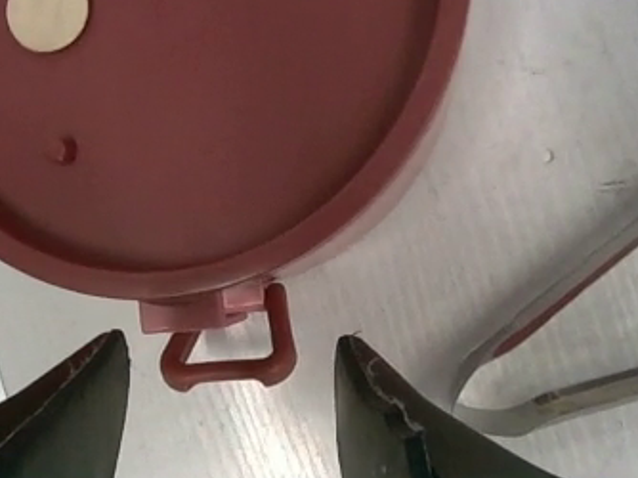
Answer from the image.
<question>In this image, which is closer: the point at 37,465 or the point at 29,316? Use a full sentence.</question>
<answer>From the camera's viewpoint, the closer of the point at 37,465 and the point at 29,316 is the point at 37,465.</answer>
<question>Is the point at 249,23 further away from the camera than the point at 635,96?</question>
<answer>no</answer>
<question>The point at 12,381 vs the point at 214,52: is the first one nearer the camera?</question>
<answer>no</answer>
